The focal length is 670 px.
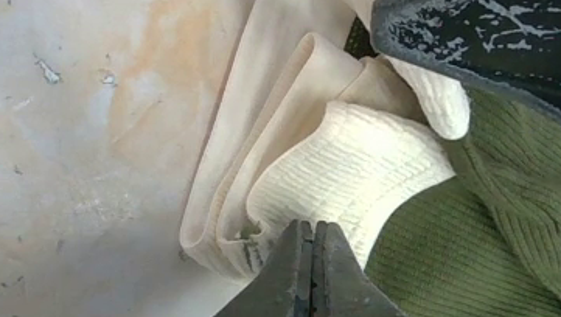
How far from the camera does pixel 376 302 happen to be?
9.7cm

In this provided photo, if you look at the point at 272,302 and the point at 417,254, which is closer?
the point at 272,302

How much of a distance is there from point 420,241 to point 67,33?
0.305ft

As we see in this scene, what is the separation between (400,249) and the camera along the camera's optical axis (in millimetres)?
163

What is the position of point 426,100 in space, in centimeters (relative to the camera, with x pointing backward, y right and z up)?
(-12.8, 2.8, 1.1)

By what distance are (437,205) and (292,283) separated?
6.7cm

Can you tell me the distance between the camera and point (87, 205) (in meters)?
0.132

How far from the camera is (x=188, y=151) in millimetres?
145

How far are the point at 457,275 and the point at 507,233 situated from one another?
1.6cm

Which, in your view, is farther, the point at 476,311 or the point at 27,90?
the point at 476,311

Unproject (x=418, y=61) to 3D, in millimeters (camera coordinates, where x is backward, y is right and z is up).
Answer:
(-116, 24, 17)

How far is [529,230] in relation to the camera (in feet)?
0.534

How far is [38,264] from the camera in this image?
0.415 ft

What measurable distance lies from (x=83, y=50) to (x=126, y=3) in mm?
13

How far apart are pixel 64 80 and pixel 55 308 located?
0.043 metres

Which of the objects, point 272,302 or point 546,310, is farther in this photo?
point 546,310

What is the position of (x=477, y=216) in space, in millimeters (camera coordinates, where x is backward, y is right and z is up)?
(-164, 49, -14)

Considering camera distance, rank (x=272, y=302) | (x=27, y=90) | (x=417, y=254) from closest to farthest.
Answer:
(x=272, y=302)
(x=27, y=90)
(x=417, y=254)

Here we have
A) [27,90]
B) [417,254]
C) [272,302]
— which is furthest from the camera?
[417,254]

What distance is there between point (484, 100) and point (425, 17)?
45 mm

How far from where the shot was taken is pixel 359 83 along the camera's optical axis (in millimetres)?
139

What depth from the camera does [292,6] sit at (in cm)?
15.0

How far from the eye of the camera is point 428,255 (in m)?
0.164
